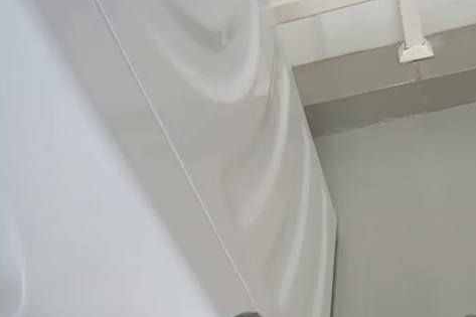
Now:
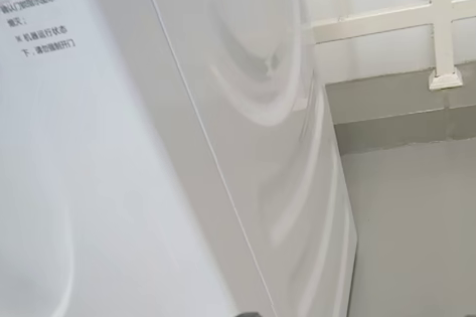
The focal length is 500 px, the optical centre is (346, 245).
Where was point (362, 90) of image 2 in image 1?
[331, 69]
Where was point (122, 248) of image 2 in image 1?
[73, 240]
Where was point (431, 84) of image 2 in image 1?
[401, 56]
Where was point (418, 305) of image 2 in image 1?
[404, 282]
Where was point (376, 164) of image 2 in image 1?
[351, 143]
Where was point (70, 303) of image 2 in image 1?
[27, 306]
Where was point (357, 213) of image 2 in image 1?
[336, 195]
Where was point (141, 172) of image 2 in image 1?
[82, 153]
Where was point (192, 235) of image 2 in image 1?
[148, 220]
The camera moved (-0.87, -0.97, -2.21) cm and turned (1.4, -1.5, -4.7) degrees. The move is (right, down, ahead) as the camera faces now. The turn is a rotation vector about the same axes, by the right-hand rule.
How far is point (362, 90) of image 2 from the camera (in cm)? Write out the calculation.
Same point in image 1: (331, 69)
Lens distortion: small
Without the rotation = (331, 69) rotated by (-1.4, 1.5, 4.7) degrees = (358, 83)
Parallax in y = 83 - 90 = -7 px, too small to triangulate
Depth by eye ≈ 114.5 cm
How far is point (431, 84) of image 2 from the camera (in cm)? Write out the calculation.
Same point in image 1: (401, 56)
Lens distortion: small
Without the rotation = (401, 56) rotated by (-1.4, 1.5, 4.7) degrees = (428, 75)
Parallax in y = 75 - 84 = -9 px, too small to triangulate
Depth by eye ≈ 105.9 cm
